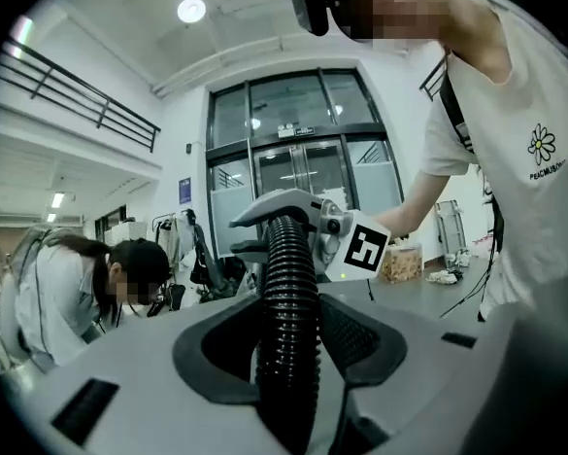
Between the spot at pixel x=213, y=150 and the spot at pixel x=172, y=266, the object deeper in the scene is the spot at pixel x=213, y=150.
As far as I can tell, the spot at pixel x=178, y=214 is 7 ft from the camera.
From the viewpoint of this photo, the spot at pixel x=327, y=158 is 8 ft away.
